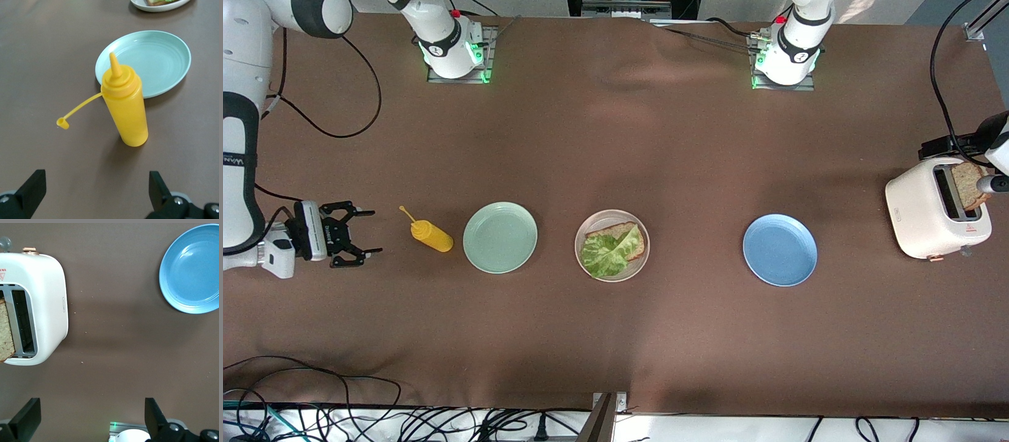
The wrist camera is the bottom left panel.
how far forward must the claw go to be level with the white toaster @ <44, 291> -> 0.178 metres
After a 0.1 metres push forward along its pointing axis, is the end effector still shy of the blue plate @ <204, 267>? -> yes
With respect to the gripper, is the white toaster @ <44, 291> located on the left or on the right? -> left
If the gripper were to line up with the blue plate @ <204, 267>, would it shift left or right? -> right
